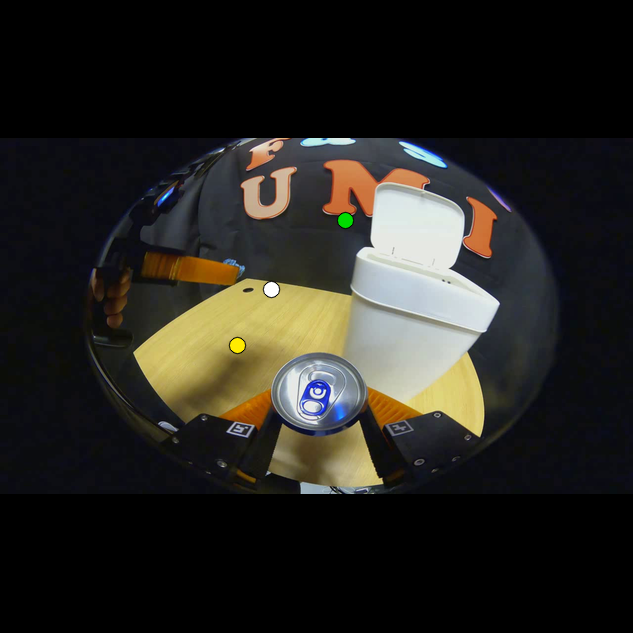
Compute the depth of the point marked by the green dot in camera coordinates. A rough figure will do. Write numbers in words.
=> Forty-one centimetres.
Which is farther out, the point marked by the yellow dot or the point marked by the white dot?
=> The point marked by the white dot.
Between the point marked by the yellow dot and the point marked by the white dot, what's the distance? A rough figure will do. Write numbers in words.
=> Thirty-six centimetres.
